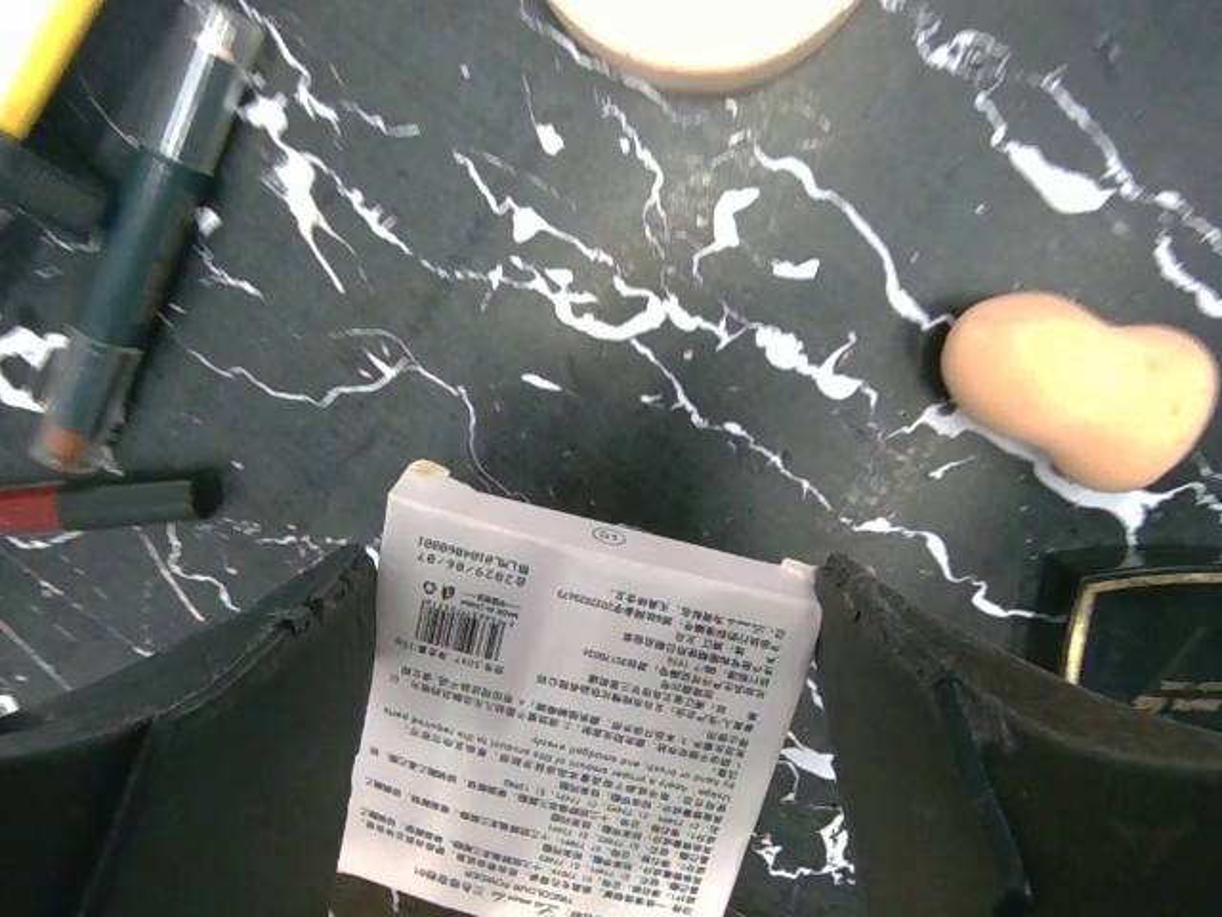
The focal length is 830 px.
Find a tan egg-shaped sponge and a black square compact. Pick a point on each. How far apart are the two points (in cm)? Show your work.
Tan egg-shaped sponge: at (1079, 388), depth ≈ 17.2 cm
Black square compact: at (1207, 652), depth ≈ 19.3 cm
Gap across the image ≈ 7.4 cm
Depth gap = 19.3 - 17.2 = 2.1 cm
Straight-line distance = √(gap across the image² + depth gap²) = √(7.4² + 2.1²) = 7.7 cm
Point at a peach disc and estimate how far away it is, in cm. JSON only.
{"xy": [701, 39], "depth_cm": 18.2}
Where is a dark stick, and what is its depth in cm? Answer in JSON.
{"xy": [132, 251], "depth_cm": 19.8}
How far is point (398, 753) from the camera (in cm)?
14.8
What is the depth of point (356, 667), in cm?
12.8
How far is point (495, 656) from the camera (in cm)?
14.2
